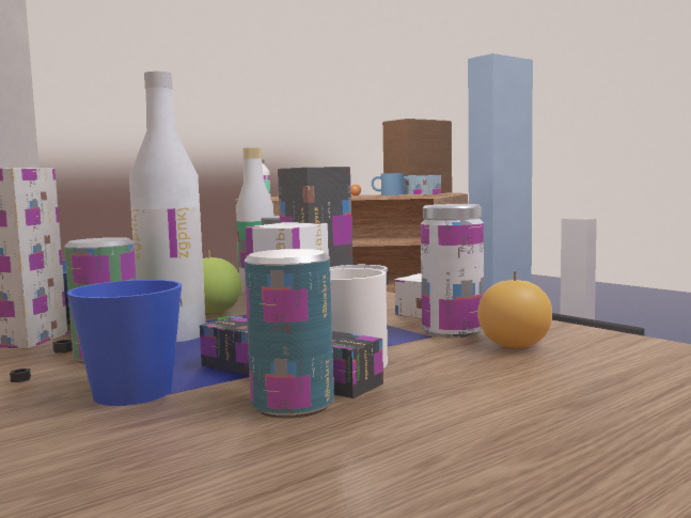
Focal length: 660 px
Please compare the box at (14, 255) and the cup at (127, 338) and say which is nearer to the camera.
Answer:
The cup
Please compare the jar at (452, 269) and the spot at (138, 374) and say which is nearer to the camera.
Answer:
The spot at (138, 374)
Please compare the bottle at (168, 207) and the spot at (292, 511) and say which is nearer to the camera.
Answer:
The spot at (292, 511)
Please compare the spot at (267, 355) and the spot at (218, 301) and say which is nearer to the camera.
Answer:
The spot at (267, 355)
